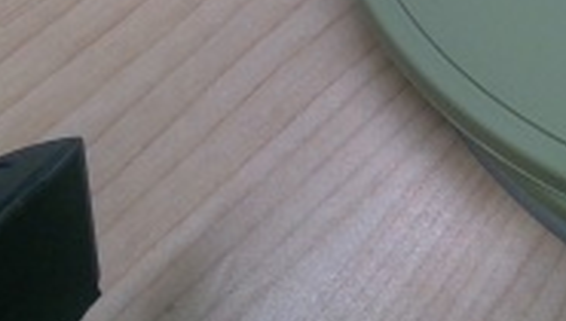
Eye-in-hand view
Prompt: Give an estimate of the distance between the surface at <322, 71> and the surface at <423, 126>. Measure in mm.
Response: Just about 23 millimetres.

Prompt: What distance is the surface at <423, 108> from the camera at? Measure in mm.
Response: The depth is 122 millimetres.

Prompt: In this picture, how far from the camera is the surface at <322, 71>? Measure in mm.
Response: It's about 128 millimetres away.

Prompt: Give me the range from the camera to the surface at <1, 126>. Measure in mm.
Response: The depth is 133 millimetres.

